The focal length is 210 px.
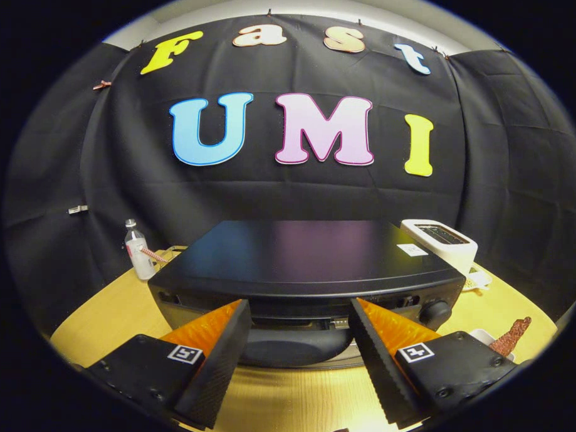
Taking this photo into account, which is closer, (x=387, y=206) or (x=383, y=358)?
(x=383, y=358)

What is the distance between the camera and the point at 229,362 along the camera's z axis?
0.254 ft

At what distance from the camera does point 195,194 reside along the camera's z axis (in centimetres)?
70.5

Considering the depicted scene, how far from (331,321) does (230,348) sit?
96mm

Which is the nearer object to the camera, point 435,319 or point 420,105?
point 435,319

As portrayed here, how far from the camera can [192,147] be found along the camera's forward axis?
26.01 inches

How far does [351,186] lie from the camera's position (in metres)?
0.720

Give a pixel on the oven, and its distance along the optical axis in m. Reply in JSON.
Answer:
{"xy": [298, 258], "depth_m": 0.215}

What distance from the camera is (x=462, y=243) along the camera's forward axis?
29.4 cm

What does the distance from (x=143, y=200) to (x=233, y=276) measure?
2.404 feet

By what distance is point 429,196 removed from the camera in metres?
0.741

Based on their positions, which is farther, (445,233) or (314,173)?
(314,173)

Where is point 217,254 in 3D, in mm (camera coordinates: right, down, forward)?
(-83, 51, 227)

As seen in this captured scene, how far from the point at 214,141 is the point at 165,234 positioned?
45.6cm

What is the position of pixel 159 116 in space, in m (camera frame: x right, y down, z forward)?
(-0.521, -0.458, 0.610)

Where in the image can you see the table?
(292,402)

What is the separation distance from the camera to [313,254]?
22.3cm

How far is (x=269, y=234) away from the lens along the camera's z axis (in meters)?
0.292

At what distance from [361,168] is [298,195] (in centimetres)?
26.5
